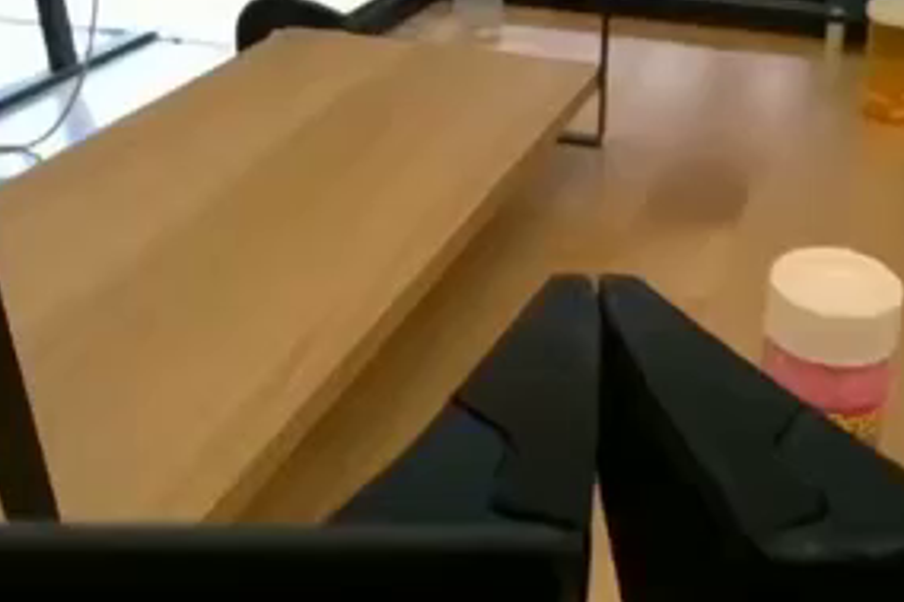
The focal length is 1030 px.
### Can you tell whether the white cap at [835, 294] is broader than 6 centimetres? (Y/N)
N

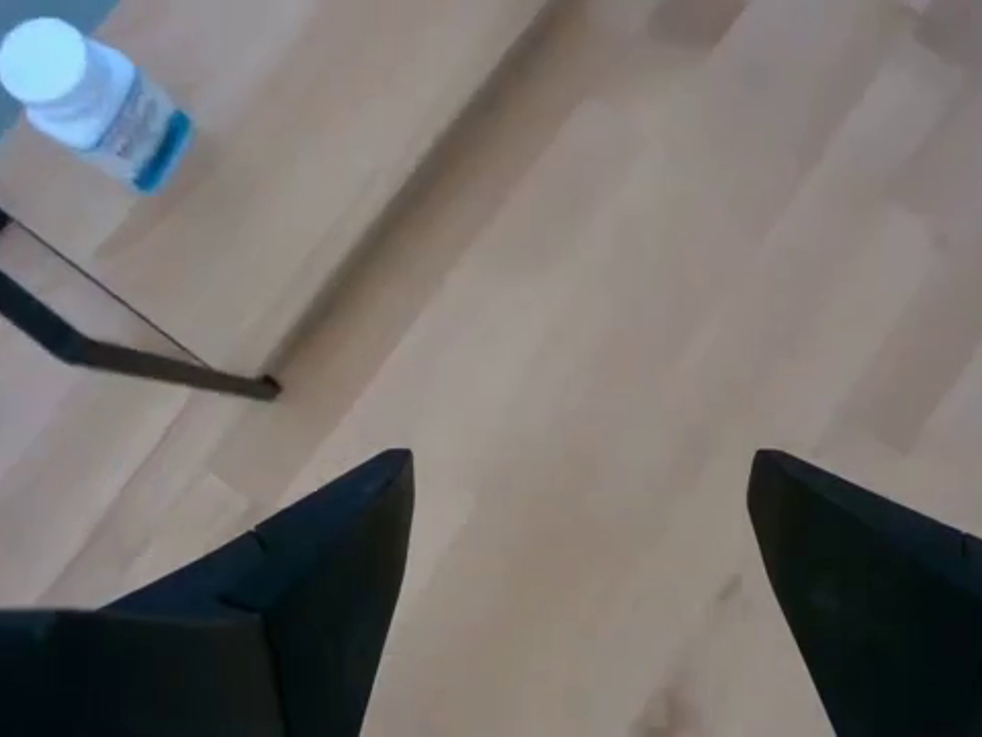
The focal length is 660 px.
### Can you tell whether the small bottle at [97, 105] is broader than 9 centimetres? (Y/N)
N

